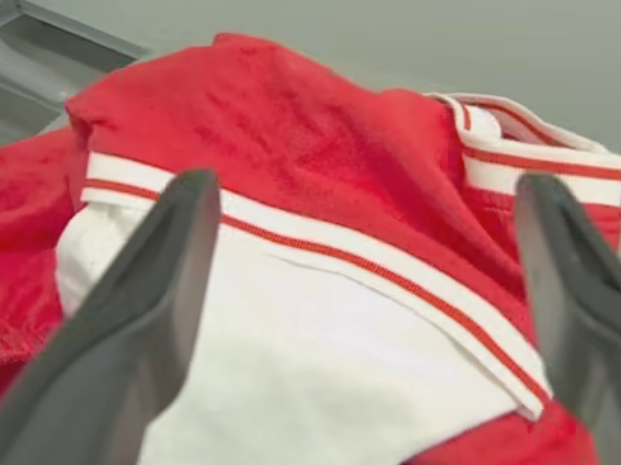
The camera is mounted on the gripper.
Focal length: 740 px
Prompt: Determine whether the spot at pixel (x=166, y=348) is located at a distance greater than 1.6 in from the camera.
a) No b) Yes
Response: b

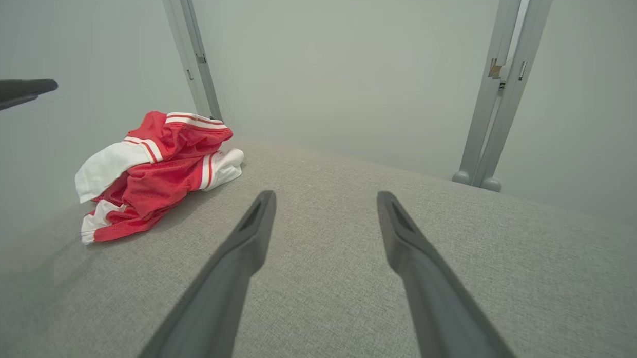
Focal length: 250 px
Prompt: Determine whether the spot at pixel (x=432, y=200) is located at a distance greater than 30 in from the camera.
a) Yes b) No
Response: b

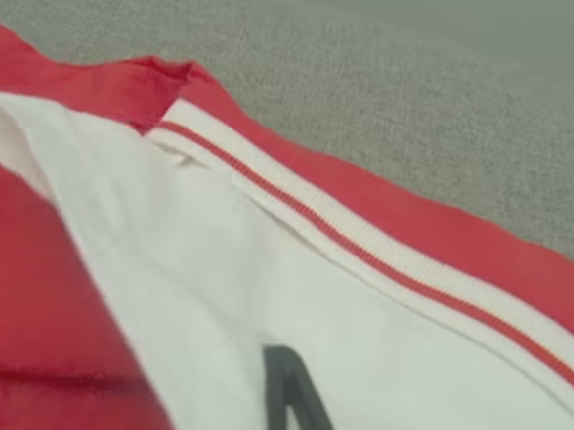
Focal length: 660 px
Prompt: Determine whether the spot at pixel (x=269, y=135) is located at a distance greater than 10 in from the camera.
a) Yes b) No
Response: b

